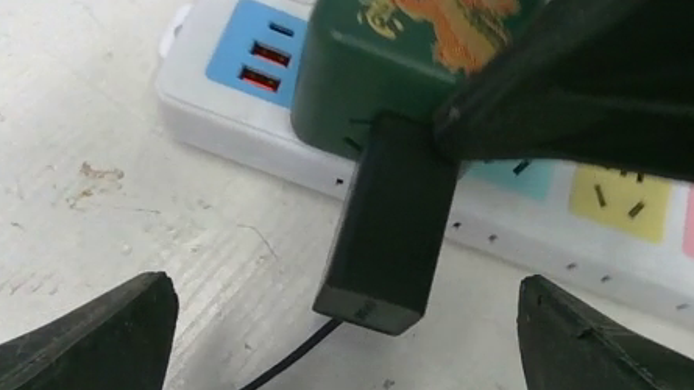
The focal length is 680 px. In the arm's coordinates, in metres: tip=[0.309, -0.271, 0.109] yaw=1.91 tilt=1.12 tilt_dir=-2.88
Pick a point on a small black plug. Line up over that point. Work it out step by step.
Small black plug: pixel (404, 186)
Spot straight below the gripper: (338, 292)
Error right in the picture ~ 0.016 m
Error up in the picture ~ 0.027 m
Picture right, in the arm's axes = (cos(yaw), sin(yaw)) = (cos(1.91), sin(1.91)) = (-0.333, 0.943)
Picture up, in the arm's axes = (-sin(yaw), cos(yaw)) = (-0.943, -0.333)
Move = error right * picture right + error up * picture up = 0.016 * (-0.333, 0.943) + 0.027 * (-0.943, -0.333) = (-0.031, 0.006) m
New position = tip + move = (0.309, -0.271) + (-0.031, 0.006) = (0.278, -0.265) m
Distance to move = sqrt((-0.031)**2 + 0.006**2) = 0.032 m
Already lined up (within 0.02 m)? 0.032 >= 0.02, so no
